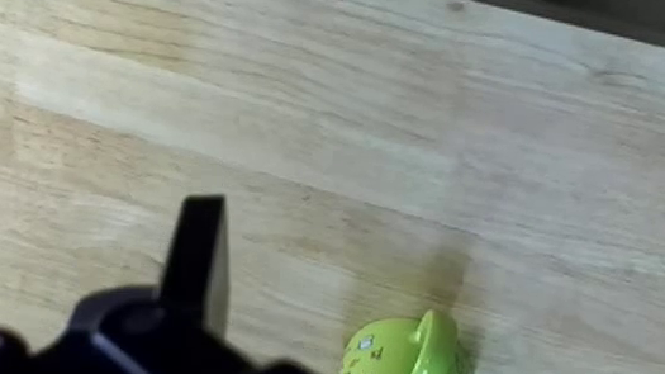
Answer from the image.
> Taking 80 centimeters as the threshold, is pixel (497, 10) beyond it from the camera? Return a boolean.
False
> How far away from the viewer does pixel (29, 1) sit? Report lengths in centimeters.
55.6 centimeters.
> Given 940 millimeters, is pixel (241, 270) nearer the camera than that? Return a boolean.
True
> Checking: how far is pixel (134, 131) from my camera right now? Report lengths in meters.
0.580 meters.
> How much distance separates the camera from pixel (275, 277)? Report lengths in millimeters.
606 millimeters.
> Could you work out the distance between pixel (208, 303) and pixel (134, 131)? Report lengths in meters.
0.466 meters.
